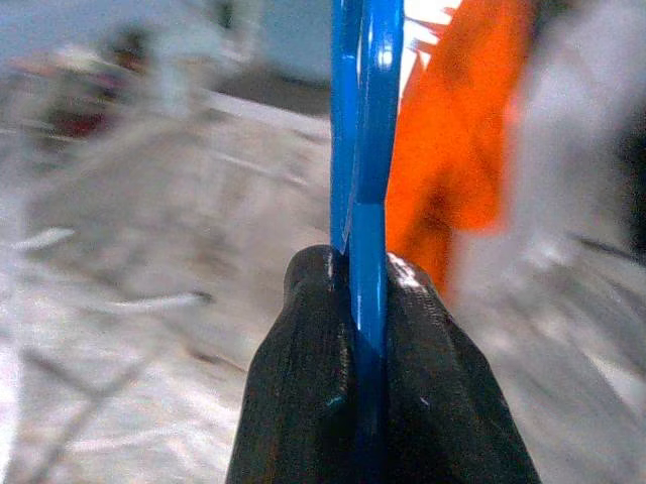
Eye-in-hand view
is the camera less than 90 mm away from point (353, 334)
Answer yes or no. yes
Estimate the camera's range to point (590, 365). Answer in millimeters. 976 mm
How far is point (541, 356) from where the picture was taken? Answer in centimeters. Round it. 99 cm
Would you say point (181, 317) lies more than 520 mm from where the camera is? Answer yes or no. yes
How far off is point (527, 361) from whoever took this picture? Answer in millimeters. 973 mm
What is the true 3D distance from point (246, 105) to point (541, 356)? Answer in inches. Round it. 36 in
